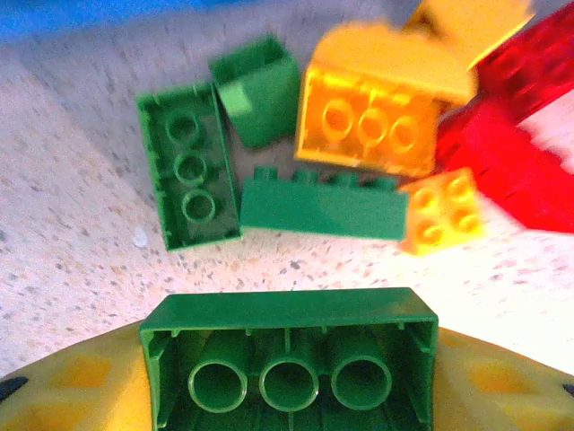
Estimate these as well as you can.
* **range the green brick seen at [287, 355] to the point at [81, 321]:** 13.2 cm
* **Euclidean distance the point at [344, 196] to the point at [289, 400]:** 7.6 cm
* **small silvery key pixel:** Small silvery key not visible
